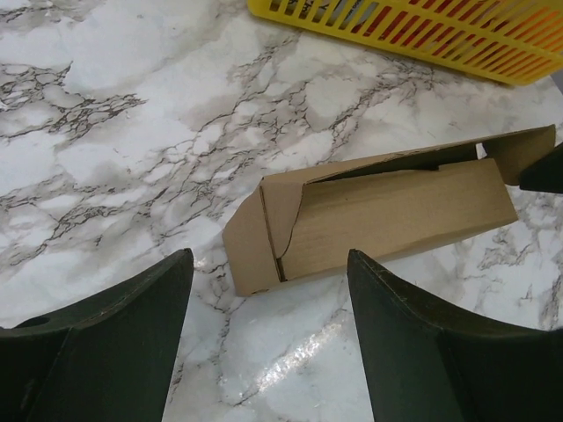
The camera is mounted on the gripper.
- If the goal is to get the cardboard at (x=390, y=206) farther from the photo's vertical midline, should I tap its left or right side?
[A] left [B] right
- [A] left
- Which way should a virtual pan shift the view, right or left, so that the cardboard at (x=390, y=206) drifts toward the centre?
[A] left [B] right
- [B] right
